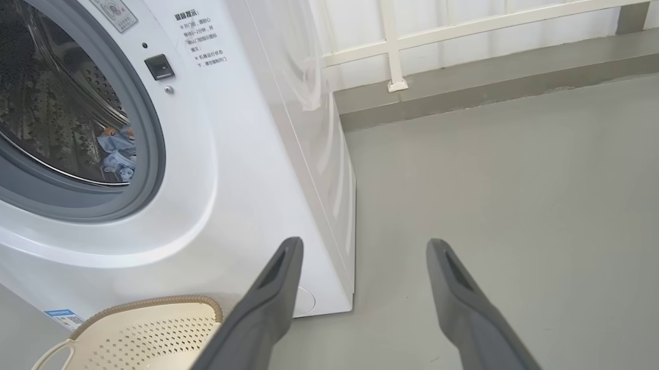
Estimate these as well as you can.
the white railing @ x=522, y=16 z distance from camera: 896 millimeters
the spot at pixel x=102, y=248 z distance from camera: 486 millimeters
the spot at pixel x=456, y=142 z distance from camera: 847 millimeters
the spot at pixel x=634, y=282 z distance from camera: 410 millimeters
the spot at pixel x=370, y=28 z distance from camera: 982 millimeters
the spot at pixel x=635, y=46 z distance from camera: 846 millimeters
